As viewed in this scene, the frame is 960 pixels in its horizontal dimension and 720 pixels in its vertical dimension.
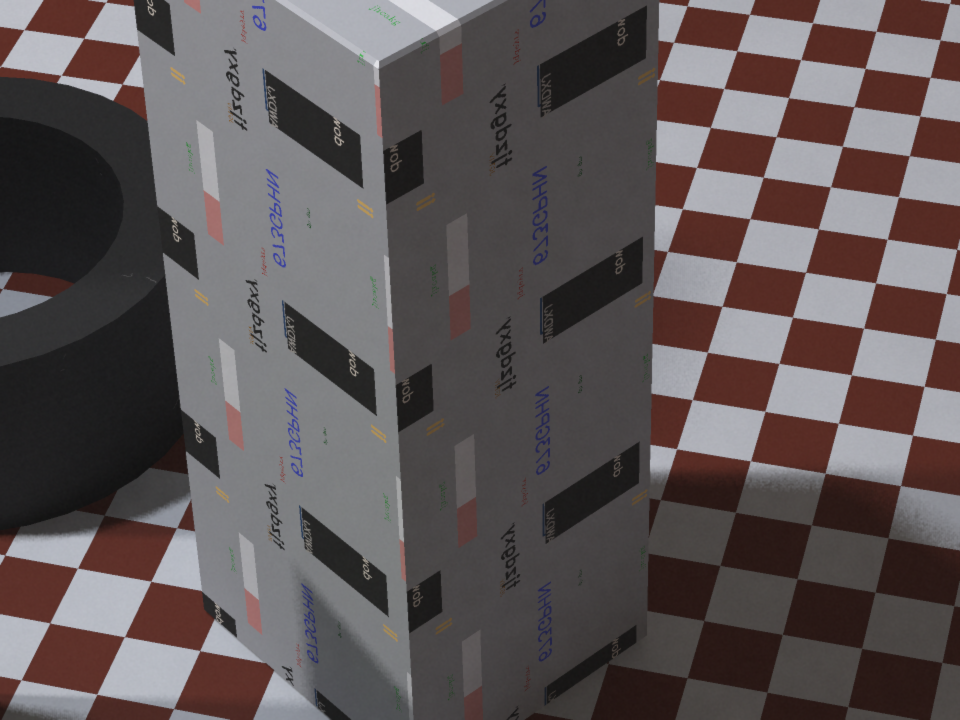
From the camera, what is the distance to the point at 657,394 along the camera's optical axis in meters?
0.730

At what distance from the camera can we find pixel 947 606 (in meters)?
0.677

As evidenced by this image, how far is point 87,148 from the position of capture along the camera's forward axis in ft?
2.390

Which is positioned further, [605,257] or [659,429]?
[659,429]

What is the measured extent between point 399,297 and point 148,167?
0.598 ft

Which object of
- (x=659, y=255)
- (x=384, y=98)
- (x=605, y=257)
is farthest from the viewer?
(x=659, y=255)

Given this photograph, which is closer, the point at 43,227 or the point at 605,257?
the point at 605,257

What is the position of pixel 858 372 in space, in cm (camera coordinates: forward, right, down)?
(73.4, 8.9, 0.3)

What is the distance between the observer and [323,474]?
60.4 cm

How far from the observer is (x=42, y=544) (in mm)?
697

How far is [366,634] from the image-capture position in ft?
2.043

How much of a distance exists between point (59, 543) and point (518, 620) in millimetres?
121

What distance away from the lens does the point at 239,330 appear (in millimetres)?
603

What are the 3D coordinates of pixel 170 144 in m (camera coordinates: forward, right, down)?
(0.589, -0.058, -0.041)

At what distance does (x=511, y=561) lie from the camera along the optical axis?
620mm

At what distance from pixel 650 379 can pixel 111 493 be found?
0.488 ft

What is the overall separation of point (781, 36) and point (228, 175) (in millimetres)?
293

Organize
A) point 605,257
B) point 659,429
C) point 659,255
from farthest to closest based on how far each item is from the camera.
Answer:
point 659,255 > point 659,429 > point 605,257

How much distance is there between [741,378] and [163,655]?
15.6cm

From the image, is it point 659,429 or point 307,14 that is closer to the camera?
point 307,14

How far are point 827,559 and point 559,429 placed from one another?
10.5 centimetres

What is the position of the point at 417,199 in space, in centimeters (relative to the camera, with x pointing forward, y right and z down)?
(54.2, -1.1, -2.8)

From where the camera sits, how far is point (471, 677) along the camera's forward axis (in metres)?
0.631
